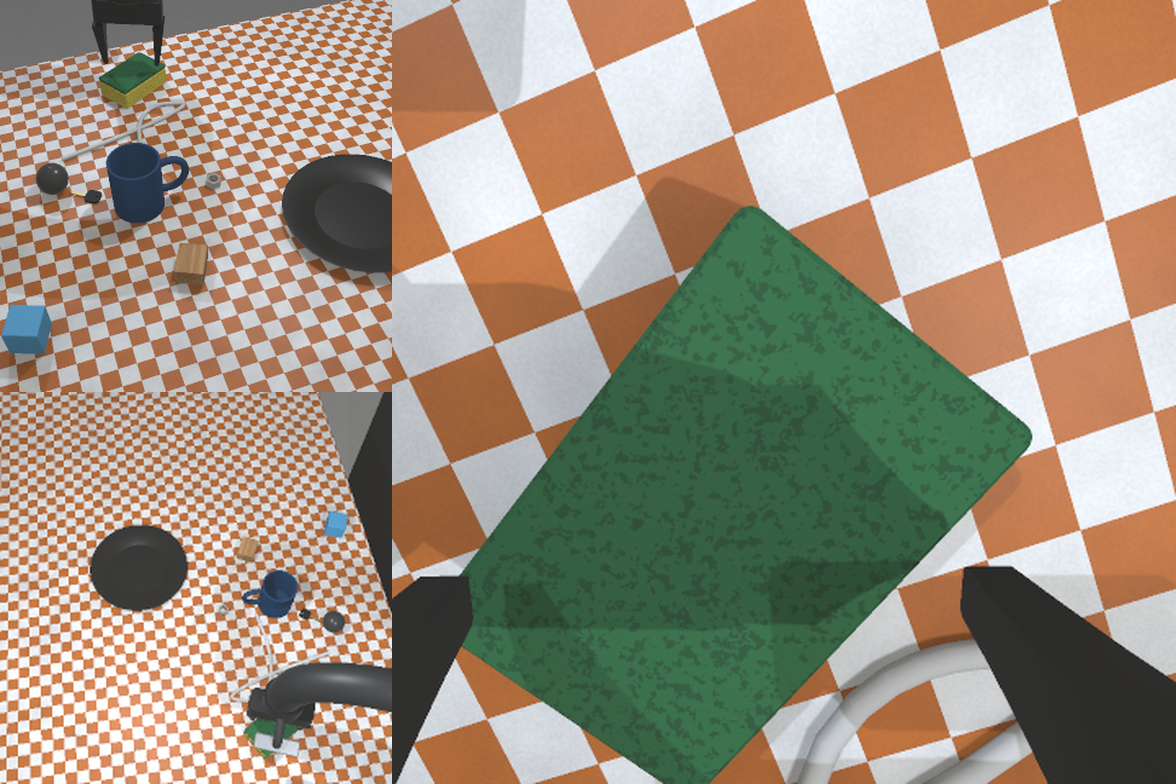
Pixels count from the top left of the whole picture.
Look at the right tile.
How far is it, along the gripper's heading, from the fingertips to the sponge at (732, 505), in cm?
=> About 1.5 centimetres.
